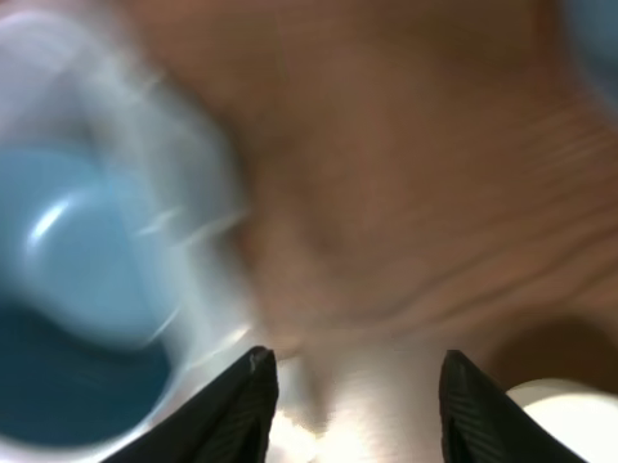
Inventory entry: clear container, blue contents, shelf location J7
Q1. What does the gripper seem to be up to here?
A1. Possibly reaching for or moving tabletop items

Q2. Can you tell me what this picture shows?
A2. It is a blurry close-up of a brown wood-grain surface with a clear, shiny container holding something blue on the left, a white object at the lower right, a bit of blue at the upper right, and two black gripper fingers at the bottom.

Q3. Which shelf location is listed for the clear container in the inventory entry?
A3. The listed shelf location is J7.

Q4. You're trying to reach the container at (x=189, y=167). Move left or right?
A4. left

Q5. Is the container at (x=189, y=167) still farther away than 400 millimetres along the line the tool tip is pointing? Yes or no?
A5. no

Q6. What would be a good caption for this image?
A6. A gripper's black fingers over a wooden surface beside a clear container with something blue inside.

